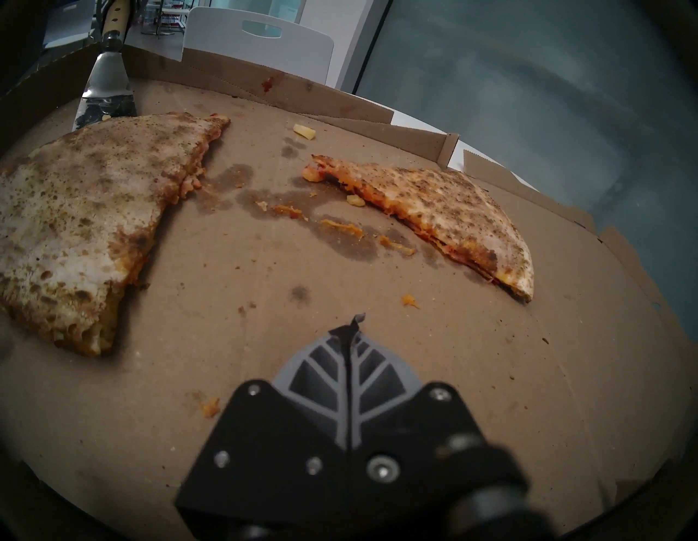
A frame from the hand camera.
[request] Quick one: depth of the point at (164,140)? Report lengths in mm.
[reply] 153 mm.
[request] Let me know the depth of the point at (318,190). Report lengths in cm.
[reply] 19.5 cm.
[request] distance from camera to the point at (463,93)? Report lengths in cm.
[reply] 69.0 cm.
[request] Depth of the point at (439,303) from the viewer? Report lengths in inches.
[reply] 6.2 in.
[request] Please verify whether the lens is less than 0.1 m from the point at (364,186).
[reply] Nope.
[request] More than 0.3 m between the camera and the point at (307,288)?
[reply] Nope.
